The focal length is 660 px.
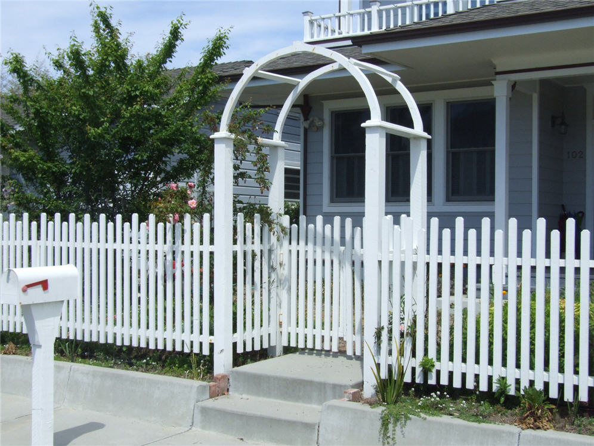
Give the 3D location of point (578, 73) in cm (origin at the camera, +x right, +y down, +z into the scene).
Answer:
(347, -184, 810)

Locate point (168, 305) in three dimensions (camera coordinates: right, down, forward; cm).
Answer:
(-120, 77, 614)

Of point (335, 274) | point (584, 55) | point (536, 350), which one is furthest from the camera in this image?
point (584, 55)

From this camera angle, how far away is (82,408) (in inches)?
240

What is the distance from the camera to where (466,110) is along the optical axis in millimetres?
9977

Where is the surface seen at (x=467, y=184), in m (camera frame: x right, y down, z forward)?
(2.57, -0.58, 9.95)

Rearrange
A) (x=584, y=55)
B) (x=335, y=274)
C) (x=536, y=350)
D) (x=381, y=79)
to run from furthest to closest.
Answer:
(x=381, y=79), (x=584, y=55), (x=335, y=274), (x=536, y=350)

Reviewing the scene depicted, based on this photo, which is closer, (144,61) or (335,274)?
(335,274)

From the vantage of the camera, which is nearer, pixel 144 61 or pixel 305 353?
pixel 305 353

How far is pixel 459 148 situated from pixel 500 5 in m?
2.19

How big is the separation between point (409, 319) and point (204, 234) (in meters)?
2.01

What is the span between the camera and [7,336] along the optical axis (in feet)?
25.2

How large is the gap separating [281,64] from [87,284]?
5.47m

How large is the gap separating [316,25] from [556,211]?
6013mm

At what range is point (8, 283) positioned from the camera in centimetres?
449

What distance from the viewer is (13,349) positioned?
7.21 meters

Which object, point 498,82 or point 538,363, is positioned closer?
point 538,363

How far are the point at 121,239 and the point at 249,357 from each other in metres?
1.78

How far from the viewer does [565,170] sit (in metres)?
10.2

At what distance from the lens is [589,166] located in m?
9.75

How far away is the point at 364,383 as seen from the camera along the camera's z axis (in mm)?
5137

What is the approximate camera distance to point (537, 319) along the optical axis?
4.49 m

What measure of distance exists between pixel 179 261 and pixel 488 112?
5.82m
